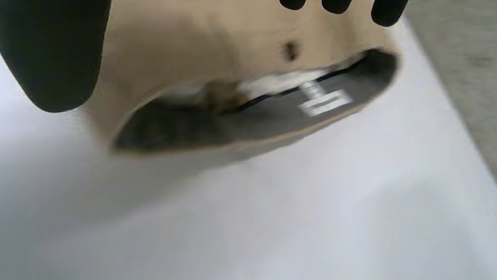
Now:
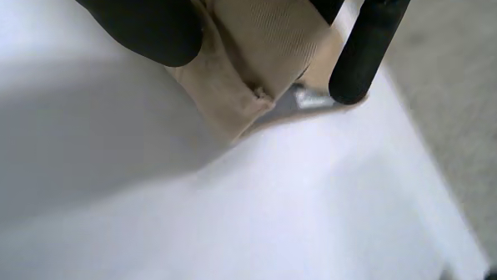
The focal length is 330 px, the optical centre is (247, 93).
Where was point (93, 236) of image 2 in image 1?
[158, 244]
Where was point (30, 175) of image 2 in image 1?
[115, 194]
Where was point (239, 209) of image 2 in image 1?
[279, 231]
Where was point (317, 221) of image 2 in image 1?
[354, 247]
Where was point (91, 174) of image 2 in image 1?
[158, 194]
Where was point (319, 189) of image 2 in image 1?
[359, 217]
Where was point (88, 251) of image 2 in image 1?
[154, 256]
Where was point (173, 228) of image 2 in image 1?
[220, 243]
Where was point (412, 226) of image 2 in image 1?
[465, 262]
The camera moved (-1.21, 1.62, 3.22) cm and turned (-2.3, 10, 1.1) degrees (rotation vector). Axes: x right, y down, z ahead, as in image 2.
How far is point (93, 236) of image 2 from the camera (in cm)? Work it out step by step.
Match in image 1: (158, 244)
Lens distortion: small
With the camera's turn undone = (158, 244) rotated by (2.3, -10, -1.1) degrees = (98, 240)
Shift in x = 98 - 93 = 5 px, too small to triangulate
Depth ≈ 14.2 cm
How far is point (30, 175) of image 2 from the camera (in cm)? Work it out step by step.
Match in image 1: (115, 194)
Lens distortion: small
With the camera's turn undone = (115, 194) rotated by (2.3, -10, -1.1) degrees = (47, 191)
Shift in x = 47 - 30 = 17 px
Pixels from centre = 47 - 247 = -200 px
Depth = (focal length × move right - pixels from centre × move ahead) / shift = (330 × (-1.21) - (-200) × 3.22) / 17 = (-399.3 - (-644)) / 17 = 244.7 / 17 = 14.4 cm
